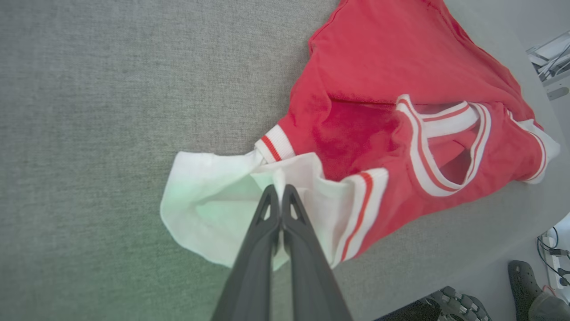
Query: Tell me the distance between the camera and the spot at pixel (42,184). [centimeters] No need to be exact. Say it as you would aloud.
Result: Eleven centimetres
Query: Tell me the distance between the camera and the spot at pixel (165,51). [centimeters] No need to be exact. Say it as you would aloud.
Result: Fifteen centimetres
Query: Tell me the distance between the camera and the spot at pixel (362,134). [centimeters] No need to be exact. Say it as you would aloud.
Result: Eighteen centimetres
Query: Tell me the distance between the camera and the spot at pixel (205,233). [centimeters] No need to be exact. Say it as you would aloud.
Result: Thirteen centimetres
